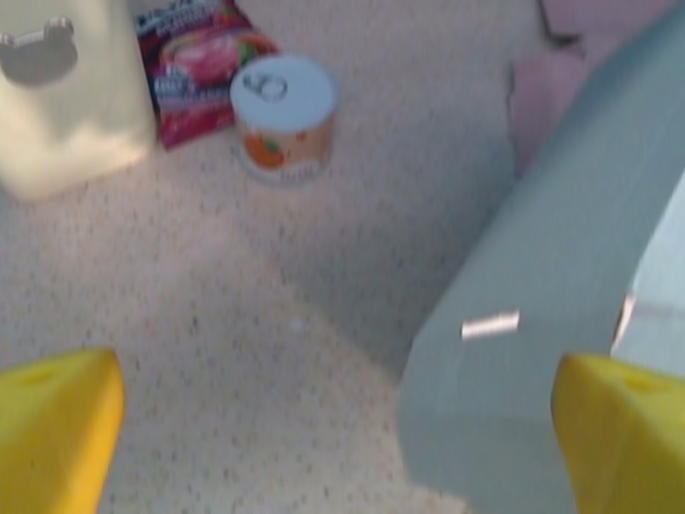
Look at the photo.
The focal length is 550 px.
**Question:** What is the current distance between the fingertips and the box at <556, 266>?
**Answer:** about 96 mm

